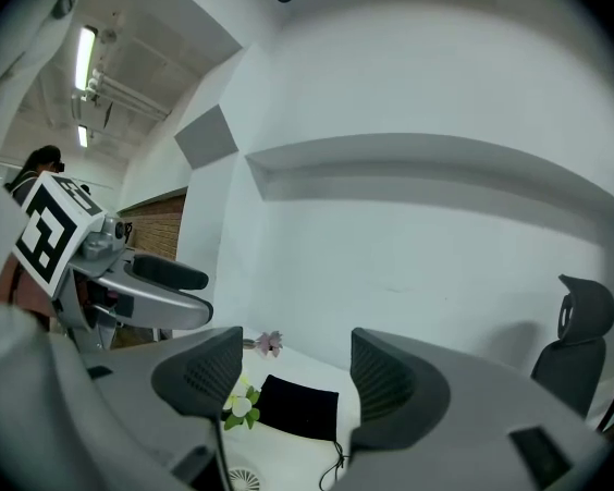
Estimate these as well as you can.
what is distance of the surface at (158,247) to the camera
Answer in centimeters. 130.6cm.
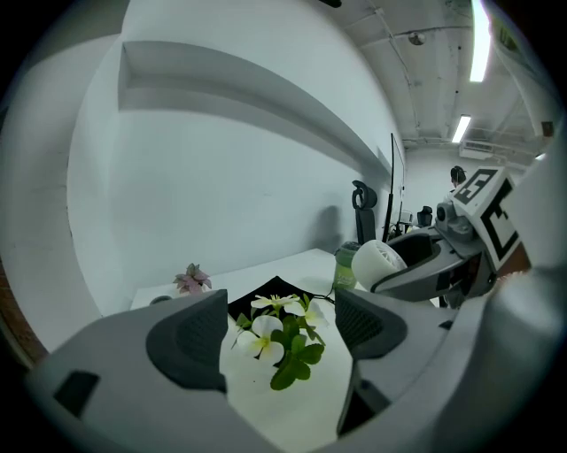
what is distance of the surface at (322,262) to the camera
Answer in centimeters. 56.7cm.
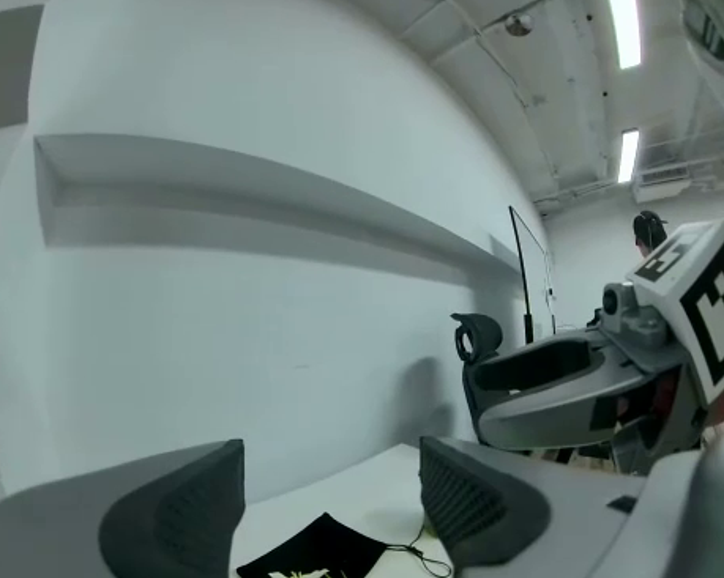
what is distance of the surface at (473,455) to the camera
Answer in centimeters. 5.9cm.
